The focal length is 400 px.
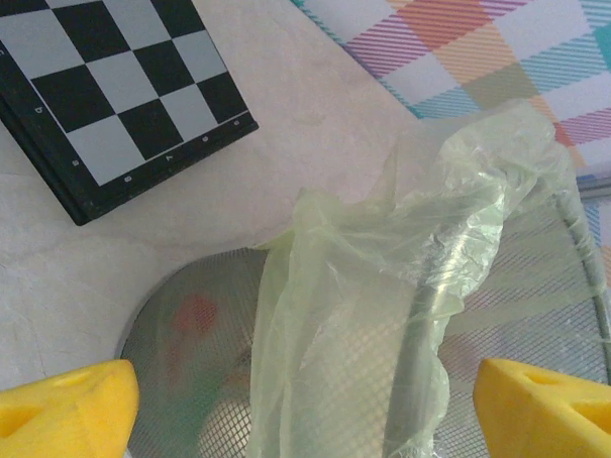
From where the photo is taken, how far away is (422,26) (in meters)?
0.534

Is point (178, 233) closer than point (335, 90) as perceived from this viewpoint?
Yes

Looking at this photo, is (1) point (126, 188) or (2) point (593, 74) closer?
(1) point (126, 188)

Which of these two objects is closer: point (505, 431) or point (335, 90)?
point (505, 431)

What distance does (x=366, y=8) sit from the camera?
0.522 meters

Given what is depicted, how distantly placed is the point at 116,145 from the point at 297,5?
0.361 meters

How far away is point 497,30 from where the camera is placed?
522 mm

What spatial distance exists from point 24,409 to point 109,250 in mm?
275

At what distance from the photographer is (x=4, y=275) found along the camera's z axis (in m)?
0.271

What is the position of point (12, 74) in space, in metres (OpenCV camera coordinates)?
(-0.191, -0.101, 0.255)

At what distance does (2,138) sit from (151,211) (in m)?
0.117

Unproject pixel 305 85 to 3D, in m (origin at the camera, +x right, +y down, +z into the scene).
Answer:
(0.000, -0.182, 0.501)

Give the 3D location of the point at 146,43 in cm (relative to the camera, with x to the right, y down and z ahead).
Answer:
(-12.9, -15.0, 31.9)

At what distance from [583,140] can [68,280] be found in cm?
82.0

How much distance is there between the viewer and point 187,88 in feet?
1.116

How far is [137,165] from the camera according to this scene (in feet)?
0.996

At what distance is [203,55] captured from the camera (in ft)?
1.165

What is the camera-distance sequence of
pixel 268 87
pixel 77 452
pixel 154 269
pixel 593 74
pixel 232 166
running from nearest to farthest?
pixel 77 452
pixel 154 269
pixel 232 166
pixel 268 87
pixel 593 74

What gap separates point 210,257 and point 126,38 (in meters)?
0.189

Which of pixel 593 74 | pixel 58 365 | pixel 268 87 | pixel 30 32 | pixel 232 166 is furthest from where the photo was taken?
pixel 593 74

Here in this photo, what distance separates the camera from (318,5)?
52.8cm

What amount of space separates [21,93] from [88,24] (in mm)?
75

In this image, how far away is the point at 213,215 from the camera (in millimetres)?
390
